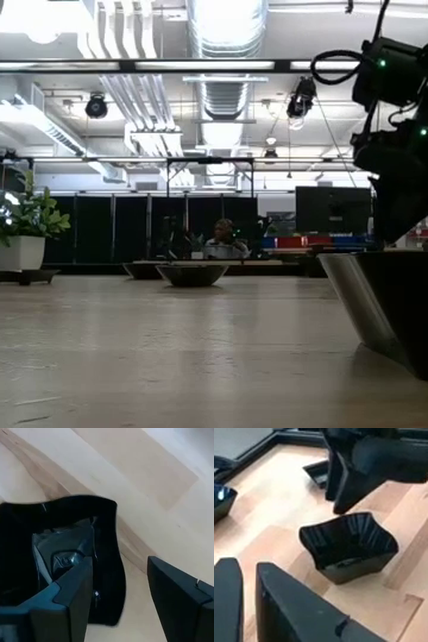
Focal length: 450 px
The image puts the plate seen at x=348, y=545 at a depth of five hundred twenty-one millimetres.
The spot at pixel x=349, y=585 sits four hundred ninety-two millimetres from the camera.
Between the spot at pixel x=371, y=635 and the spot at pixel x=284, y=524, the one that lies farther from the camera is the spot at pixel x=284, y=524.
